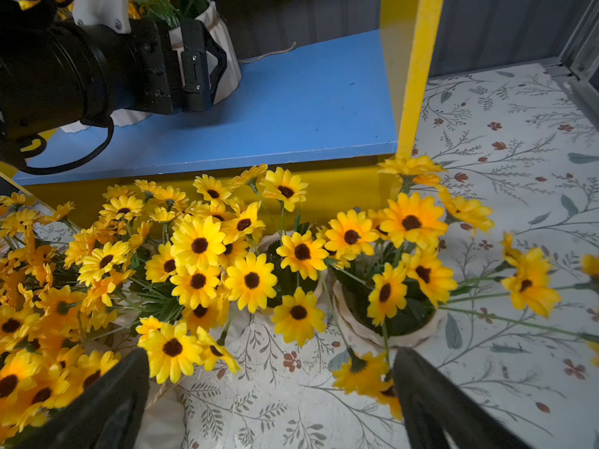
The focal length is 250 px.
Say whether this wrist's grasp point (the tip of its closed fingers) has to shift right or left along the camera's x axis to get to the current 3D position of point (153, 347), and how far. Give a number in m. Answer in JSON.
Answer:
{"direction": "left", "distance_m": 0.084}

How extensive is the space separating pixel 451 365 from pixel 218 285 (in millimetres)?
223

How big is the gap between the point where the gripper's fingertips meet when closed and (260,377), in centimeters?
20.1

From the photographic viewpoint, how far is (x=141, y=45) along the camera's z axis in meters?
0.200

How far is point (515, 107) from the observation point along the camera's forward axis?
40.4 cm

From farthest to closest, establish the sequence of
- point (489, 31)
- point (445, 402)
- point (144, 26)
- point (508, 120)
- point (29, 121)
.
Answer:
point (489, 31) → point (508, 120) → point (144, 26) → point (29, 121) → point (445, 402)

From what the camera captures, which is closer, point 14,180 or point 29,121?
point 29,121

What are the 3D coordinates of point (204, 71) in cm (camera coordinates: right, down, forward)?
(-9.0, -13.4, 22.6)

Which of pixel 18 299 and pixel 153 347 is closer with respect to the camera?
pixel 153 347

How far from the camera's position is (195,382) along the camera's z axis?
27.2 centimetres

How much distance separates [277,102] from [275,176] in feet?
0.429

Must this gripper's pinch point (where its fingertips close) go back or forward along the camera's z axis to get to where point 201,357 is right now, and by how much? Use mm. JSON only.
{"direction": "forward", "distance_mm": 66}

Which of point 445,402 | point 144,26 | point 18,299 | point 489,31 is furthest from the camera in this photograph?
point 489,31

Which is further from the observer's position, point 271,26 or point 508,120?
point 271,26

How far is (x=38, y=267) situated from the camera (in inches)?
9.06

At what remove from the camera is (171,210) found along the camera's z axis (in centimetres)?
27.4

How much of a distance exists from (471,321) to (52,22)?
1.346 ft

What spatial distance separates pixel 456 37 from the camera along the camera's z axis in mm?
464

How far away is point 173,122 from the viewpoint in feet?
1.006

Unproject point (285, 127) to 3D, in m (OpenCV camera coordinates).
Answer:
(-0.016, -0.092, 0.254)

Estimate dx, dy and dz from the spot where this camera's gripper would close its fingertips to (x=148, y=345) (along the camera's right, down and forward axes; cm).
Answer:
(-8.6, 2.1, 5.4)

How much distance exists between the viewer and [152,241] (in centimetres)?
25.6

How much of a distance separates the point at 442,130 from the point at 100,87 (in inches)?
17.23

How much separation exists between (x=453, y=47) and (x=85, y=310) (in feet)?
2.098

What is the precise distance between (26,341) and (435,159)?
0.479 meters

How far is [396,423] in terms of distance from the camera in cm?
23.2

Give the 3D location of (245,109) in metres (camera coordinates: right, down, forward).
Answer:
(-0.065, -0.126, 0.288)
